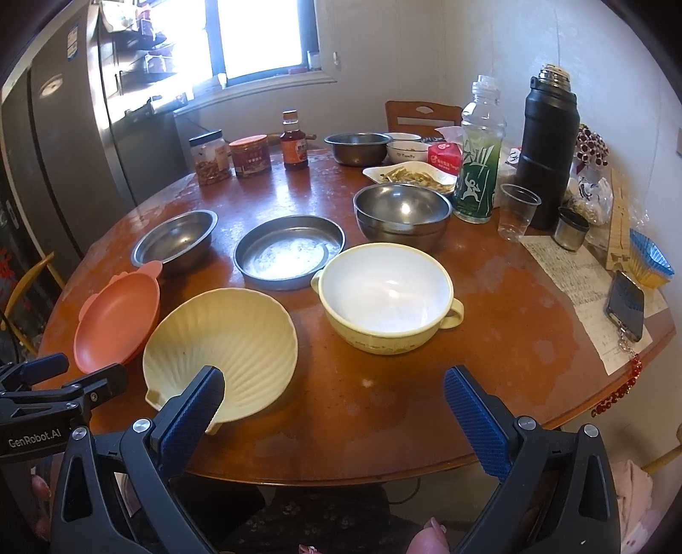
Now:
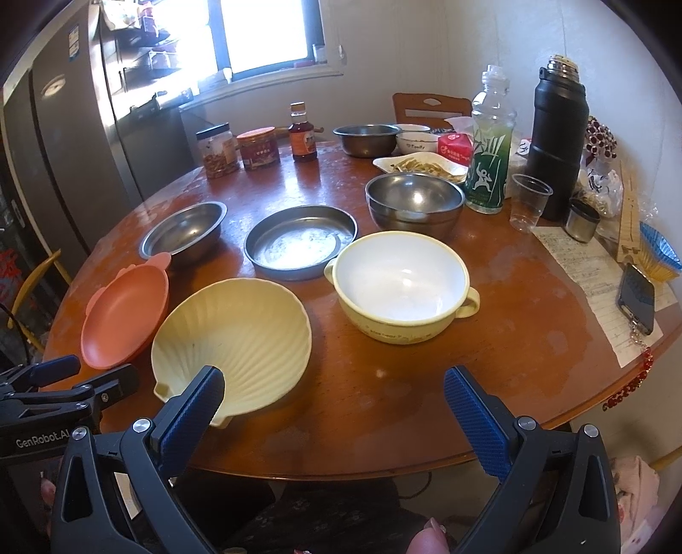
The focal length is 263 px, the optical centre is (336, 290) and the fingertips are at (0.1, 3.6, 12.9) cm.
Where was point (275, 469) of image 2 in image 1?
[266, 474]
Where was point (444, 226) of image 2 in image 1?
[431, 237]
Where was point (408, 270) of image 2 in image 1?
[394, 281]
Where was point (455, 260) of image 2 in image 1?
[440, 272]
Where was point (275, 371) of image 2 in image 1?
[264, 379]
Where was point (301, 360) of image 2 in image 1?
[288, 369]
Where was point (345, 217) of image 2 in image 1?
[333, 228]
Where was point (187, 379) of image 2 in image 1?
[180, 384]
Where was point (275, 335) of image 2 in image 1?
[265, 343]
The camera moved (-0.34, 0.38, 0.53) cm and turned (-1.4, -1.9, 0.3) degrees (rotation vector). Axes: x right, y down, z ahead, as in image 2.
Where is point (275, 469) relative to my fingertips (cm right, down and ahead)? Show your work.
Match in image 1: (266, 474)
Lens distortion: too large to triangulate
Depth ≈ 14.8 cm
Right of the camera ≈ -4.2 cm
Down from the camera ≈ 12.4 cm
Offset = (right, down, depth) - fingertips = (-4.2, 12.4, 14.8) - (0.1, 3.6, 12.9) = (-4.3, 8.8, 1.9) cm
Would the fingertips close on that exact spot? no
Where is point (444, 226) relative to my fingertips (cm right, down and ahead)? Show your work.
Match in image 1: (431, 237)
Lens distortion: small
With the camera's turn undone = (431, 237) rotated by (1.4, 1.9, -0.3) degrees = (441, 229)
Shift in x = 441 - 444 = -3 px, too small to triangulate
Depth ≈ 25.6 cm
Right of the camera ≈ 11.4 cm
Down from the camera ≈ -6.8 cm
Offset = (right, down, depth) - fingertips = (11.4, -6.8, 25.6) - (0.1, 3.6, 12.9) = (11.3, -10.4, 12.7) cm
Would the fingertips close on that exact spot? no
